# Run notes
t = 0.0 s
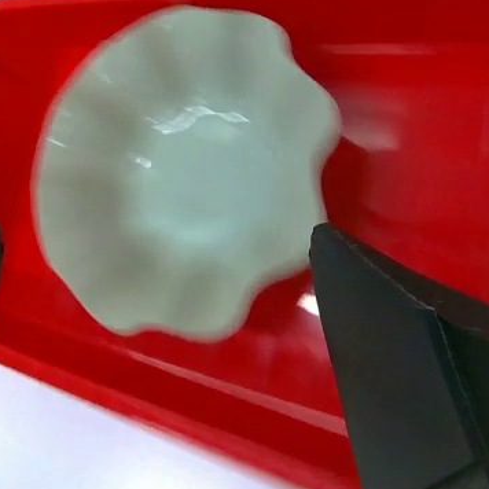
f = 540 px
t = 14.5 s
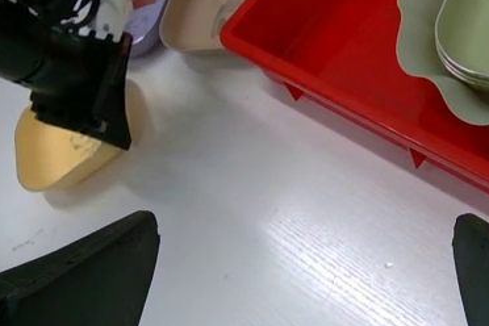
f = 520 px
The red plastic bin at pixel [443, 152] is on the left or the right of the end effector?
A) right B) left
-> A
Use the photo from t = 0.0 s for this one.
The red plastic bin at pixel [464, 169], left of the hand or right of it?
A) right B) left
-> A
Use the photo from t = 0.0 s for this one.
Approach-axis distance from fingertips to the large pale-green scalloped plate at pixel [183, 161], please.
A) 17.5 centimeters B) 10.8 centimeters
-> A
